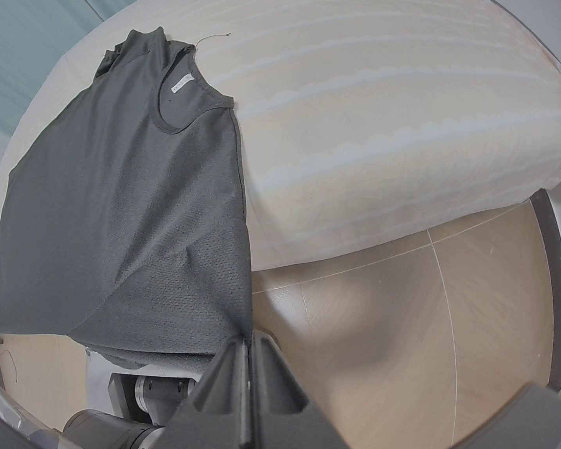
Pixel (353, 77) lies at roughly 17.6 centimeters from the camera.
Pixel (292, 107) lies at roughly 17.3 centimeters from the camera.
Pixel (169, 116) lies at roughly 18.9 centimeters from the camera.
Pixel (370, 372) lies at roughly 44.7 centimeters from the camera.
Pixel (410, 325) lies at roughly 46.7 centimeters from the camera.
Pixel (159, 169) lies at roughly 16.3 centimeters from the camera.
